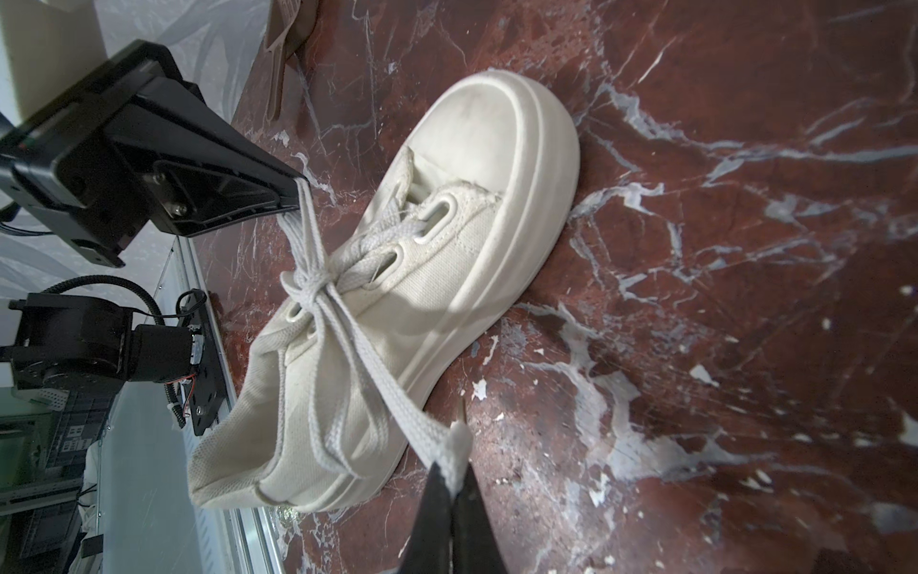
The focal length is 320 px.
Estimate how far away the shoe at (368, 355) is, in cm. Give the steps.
Actual size ≈ 21.6 cm
Edges: (307, 511), (479, 73)
Size in the image = √((479 − 307)² + (511 − 73)²) = 471 px
Depth = focal length × actual size ÷ size in the image = 320 × 21.6 ÷ 471 = 14.7 cm
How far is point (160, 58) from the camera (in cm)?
17.7
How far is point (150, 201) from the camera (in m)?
0.171
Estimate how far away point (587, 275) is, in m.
0.148
